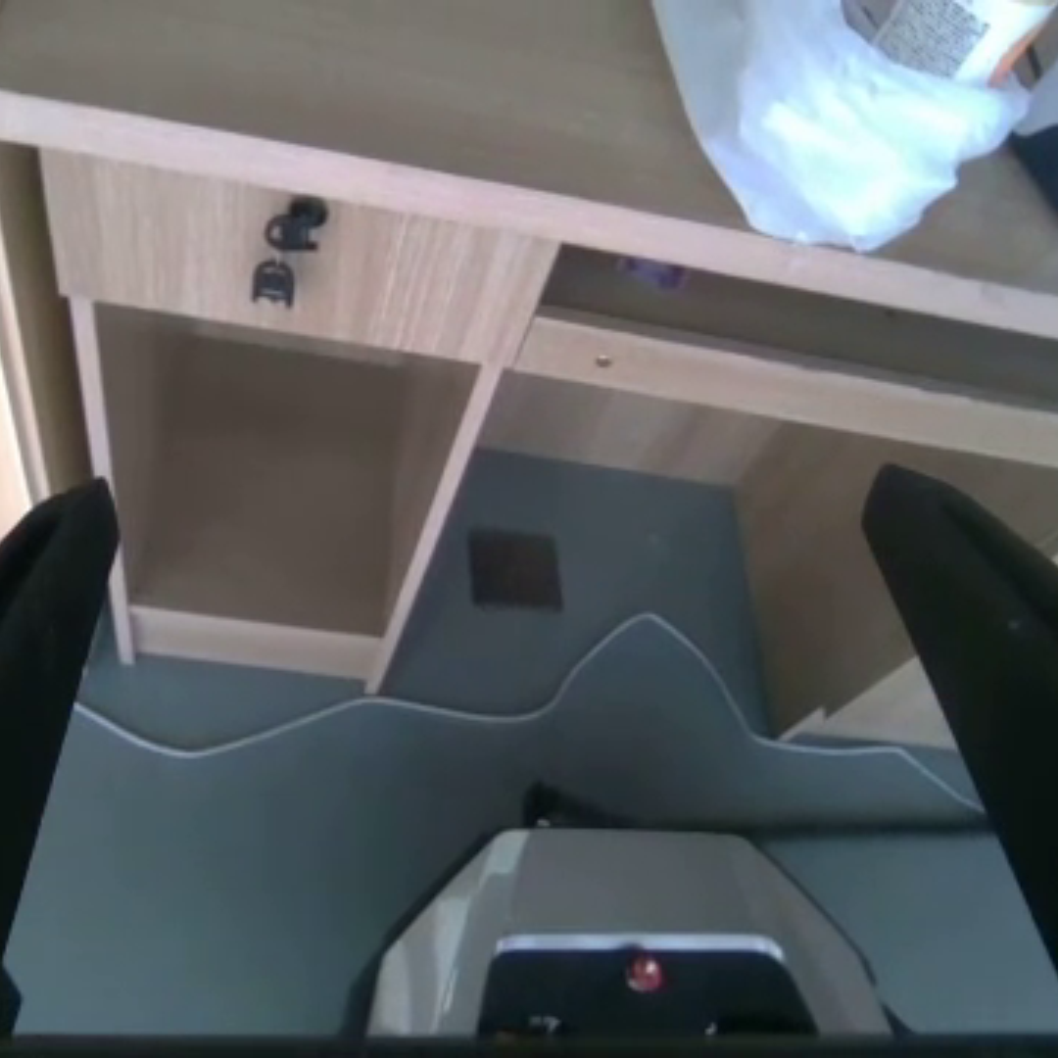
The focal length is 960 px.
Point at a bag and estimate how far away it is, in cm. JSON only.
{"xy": [839, 133], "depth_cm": 47.9}
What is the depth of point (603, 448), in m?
1.317
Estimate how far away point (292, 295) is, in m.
0.568
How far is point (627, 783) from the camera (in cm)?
110.7
